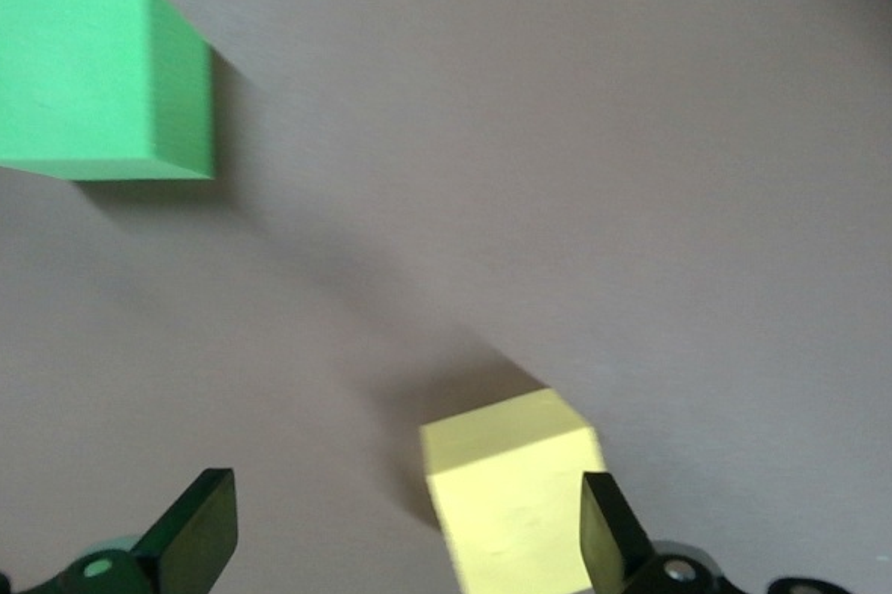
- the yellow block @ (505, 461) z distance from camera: 21.4 cm
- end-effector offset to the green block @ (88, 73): Left by 10.9 cm, then up by 13.0 cm, then forward by 4.2 cm
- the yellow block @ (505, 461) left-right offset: Right by 3.3 cm
